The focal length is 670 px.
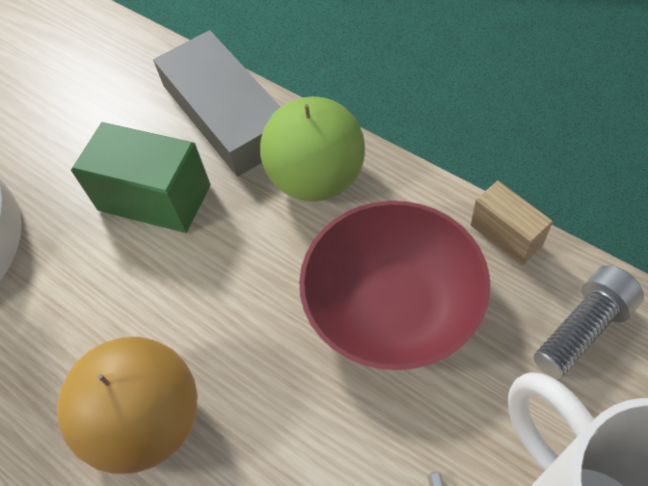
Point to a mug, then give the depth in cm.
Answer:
(630, 442), 29.6 cm

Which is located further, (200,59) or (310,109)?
(200,59)

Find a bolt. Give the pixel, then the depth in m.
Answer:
(590,318), 0.368 m

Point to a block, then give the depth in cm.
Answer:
[510,223], 39.7 cm

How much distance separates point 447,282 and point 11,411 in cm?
26.8

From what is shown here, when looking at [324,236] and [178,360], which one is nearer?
[178,360]

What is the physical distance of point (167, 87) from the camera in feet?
1.66

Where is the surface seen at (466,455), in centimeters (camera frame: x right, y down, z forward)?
(7.7, 11.5, 36.0)

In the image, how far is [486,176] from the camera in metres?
1.25

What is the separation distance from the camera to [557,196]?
1.21 meters

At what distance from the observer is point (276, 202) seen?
0.46 m

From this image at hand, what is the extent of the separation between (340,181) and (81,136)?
21.0 centimetres

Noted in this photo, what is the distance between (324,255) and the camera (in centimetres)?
40.7

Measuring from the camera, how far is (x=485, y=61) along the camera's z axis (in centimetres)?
139.7

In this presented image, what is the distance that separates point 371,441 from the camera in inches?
14.49

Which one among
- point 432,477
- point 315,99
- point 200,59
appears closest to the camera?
point 432,477

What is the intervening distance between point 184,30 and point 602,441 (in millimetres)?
1411

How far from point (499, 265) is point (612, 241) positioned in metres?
0.84

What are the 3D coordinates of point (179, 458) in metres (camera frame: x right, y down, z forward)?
(-0.080, 0.119, 0.372)

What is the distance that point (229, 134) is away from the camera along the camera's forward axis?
0.45m
